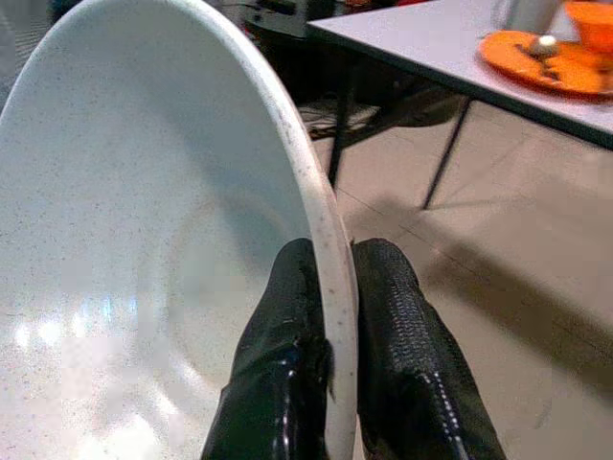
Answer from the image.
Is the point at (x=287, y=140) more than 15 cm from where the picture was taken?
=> No.
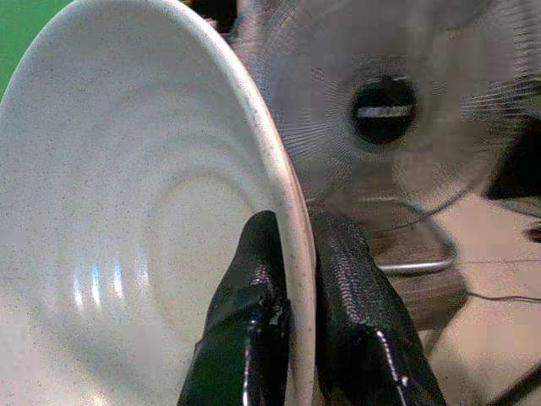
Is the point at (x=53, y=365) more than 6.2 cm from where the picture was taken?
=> Yes.
